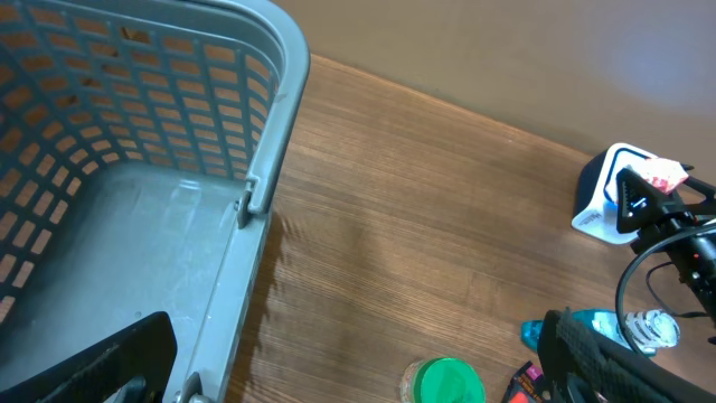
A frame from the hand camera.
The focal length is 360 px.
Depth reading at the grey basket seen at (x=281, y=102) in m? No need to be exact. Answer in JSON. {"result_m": 0.22}
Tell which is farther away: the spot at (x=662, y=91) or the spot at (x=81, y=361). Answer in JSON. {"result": "spot at (x=662, y=91)"}
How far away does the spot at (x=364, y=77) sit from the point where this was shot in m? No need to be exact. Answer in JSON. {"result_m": 0.63}
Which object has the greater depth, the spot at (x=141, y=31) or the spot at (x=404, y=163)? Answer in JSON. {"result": "spot at (x=404, y=163)"}
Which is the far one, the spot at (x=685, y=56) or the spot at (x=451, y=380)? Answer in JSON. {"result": "spot at (x=685, y=56)"}
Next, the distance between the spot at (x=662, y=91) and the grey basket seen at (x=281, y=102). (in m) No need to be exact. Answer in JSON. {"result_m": 0.55}
